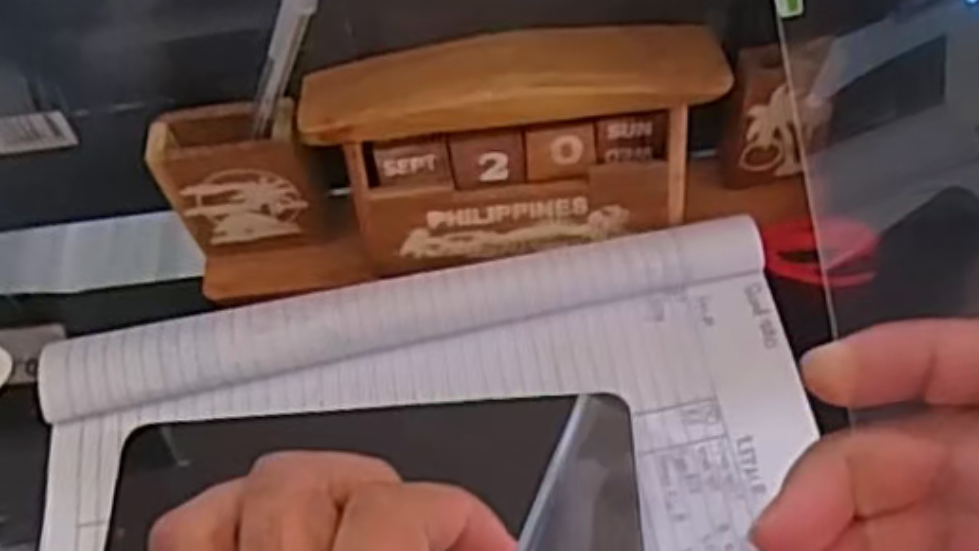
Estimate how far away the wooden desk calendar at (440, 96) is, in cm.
40.2
